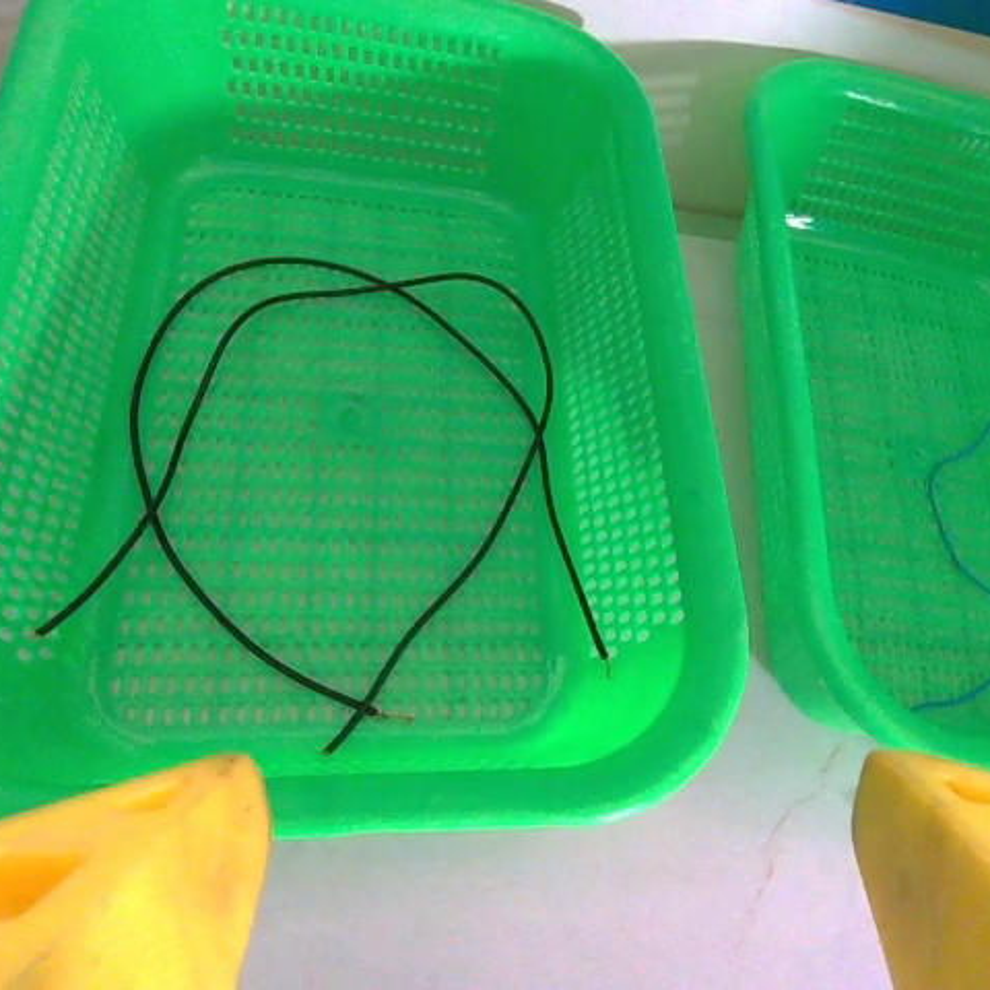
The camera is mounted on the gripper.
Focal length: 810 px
I'm trying to aim at the green basket @ column 172, row 139 — tell me the sideways and up/down shift.
Answer: Correction is 18.9cm left and 5.8cm up.
How far from the camera would you say the green basket @ column 172, row 139 is?
Answer: Looks like 39.6cm.
